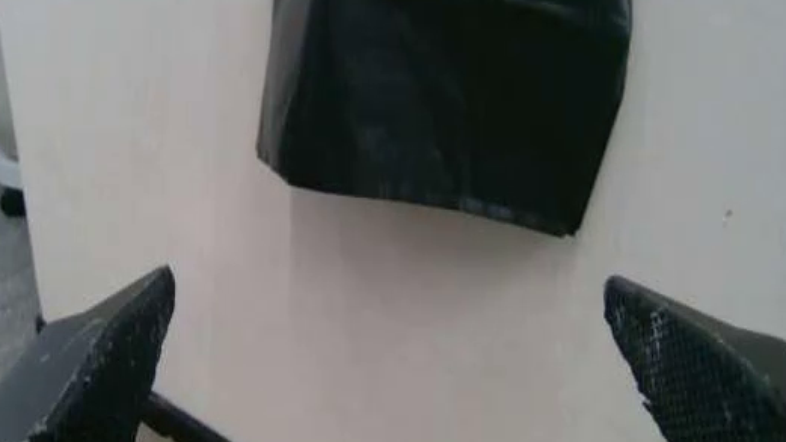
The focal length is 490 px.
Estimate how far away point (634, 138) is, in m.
0.352
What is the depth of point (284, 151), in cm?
34.9
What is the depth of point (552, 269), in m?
0.408
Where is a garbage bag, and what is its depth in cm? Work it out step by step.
Pixel: (448, 47)
Endpoints: (272, 42), (623, 74)
Size in the image = √((623 - 272)² + (74 - 42)²) = 352 px
True size ≈ 25.0 cm
Distance = focal length · true size / size in the image = 490 · 25.0 / 352 = 34.8 cm
